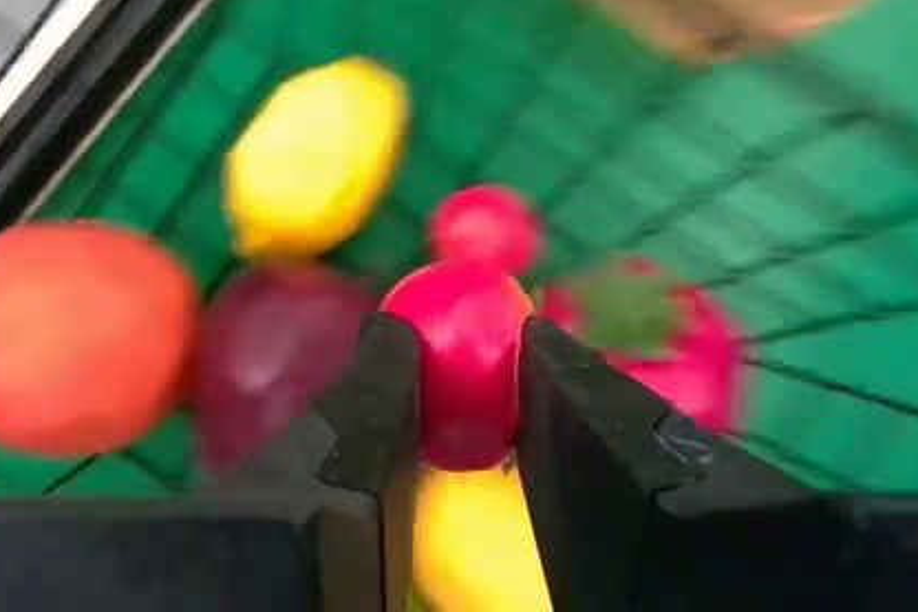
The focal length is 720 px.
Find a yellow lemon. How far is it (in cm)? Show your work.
Position in the image: (314, 155)
Endpoints: (249, 258), (377, 65)
Size in pixels = sqrt((377 - 249)^2 + (258 - 65)^2) = 232 px
True size ≈ 7.6 cm
Distance from the camera = focal length * true size / size in pixels = 720 * 7.6 / 232 = 23.6 cm
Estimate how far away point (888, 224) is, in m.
0.26
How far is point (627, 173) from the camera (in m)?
0.26
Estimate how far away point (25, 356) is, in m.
0.19
